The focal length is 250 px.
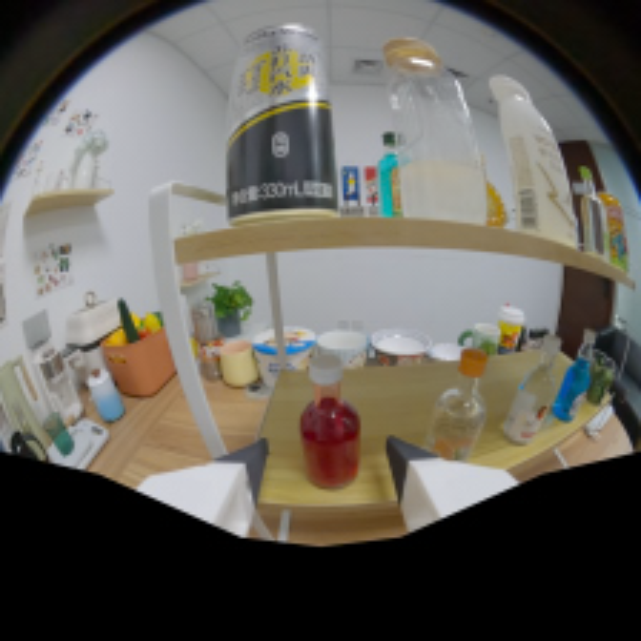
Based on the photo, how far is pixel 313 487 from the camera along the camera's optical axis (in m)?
0.15

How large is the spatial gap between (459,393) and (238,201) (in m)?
0.16

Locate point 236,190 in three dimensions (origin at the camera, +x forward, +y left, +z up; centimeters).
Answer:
(9.2, 3.6, 5.7)

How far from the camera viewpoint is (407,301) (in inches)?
77.36

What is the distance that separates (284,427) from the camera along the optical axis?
0.712 ft

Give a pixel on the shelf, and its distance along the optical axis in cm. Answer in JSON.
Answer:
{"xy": [402, 236], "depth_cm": 8.1}

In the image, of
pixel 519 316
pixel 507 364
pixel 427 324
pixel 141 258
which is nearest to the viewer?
pixel 507 364

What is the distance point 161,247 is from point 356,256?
1.88 m

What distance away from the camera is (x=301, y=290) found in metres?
1.96

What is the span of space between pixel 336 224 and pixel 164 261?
0.222ft

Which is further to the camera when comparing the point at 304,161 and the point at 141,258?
the point at 141,258

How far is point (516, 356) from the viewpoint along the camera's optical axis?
0.30 meters

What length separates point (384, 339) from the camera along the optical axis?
0.59m

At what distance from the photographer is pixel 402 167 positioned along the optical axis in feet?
0.35

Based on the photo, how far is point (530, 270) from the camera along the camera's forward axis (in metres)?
1.81

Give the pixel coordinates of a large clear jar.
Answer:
(433, 141)

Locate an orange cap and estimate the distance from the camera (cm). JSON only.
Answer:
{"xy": [473, 361], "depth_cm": 12.3}

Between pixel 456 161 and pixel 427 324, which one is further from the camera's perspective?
pixel 427 324

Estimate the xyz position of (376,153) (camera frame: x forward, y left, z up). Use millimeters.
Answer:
(1594, -435, 1327)

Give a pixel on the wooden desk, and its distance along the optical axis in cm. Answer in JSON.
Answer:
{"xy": [416, 402], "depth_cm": 23.9}

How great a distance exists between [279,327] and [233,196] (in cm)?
21.8
